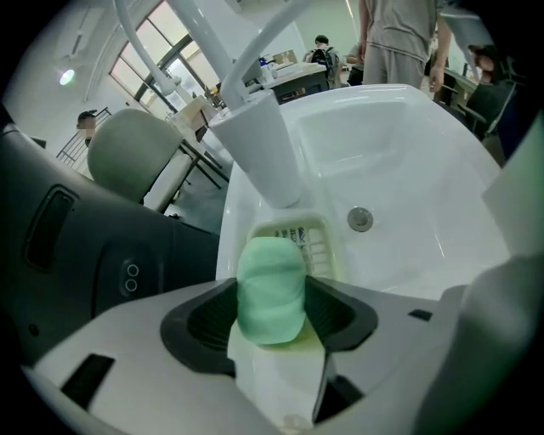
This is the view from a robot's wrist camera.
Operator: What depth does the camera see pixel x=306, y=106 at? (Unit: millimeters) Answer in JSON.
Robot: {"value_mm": 236}
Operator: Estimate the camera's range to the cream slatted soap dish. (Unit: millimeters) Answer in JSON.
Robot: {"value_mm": 115}
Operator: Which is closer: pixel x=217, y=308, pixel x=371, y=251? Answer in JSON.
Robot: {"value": "pixel x=217, y=308"}
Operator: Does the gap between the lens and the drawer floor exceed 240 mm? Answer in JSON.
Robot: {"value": null}
